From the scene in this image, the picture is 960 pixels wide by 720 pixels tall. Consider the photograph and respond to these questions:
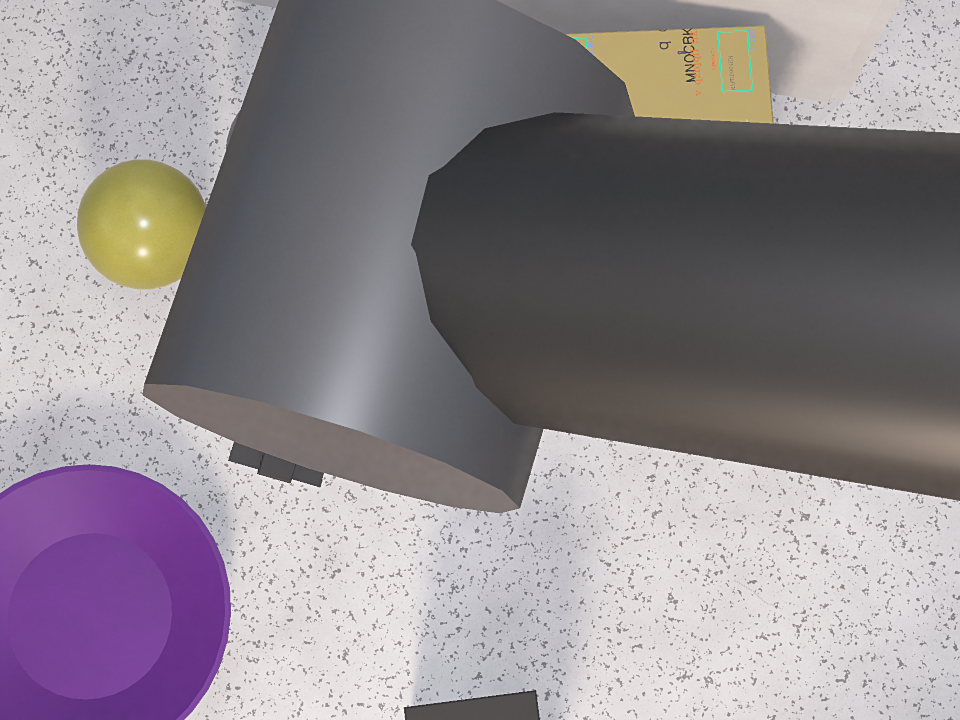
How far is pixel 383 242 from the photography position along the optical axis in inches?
16.41

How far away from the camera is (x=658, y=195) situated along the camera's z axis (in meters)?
0.385

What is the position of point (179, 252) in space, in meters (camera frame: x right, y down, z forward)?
(-0.151, -0.054, 0.832)

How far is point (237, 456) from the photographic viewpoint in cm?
64.8

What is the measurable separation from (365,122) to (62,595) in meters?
0.489

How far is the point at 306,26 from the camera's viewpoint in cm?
44.2

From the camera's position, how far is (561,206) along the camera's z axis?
0.397 meters

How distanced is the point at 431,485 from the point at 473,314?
2.91 inches

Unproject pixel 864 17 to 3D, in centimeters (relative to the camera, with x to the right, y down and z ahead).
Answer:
(18.4, -16.4, 79.2)

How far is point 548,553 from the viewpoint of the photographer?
0.847 meters

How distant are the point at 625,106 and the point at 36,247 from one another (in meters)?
0.503

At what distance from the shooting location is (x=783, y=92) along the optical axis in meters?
0.896

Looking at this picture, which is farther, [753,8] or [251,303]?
[753,8]

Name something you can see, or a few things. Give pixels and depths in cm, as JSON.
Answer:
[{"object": "plate", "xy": [106, 598], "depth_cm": 84.0}]

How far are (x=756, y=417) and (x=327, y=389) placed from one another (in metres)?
0.105

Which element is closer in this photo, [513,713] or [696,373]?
[696,373]

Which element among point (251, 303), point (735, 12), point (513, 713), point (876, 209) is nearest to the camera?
point (876, 209)

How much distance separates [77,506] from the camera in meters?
0.842
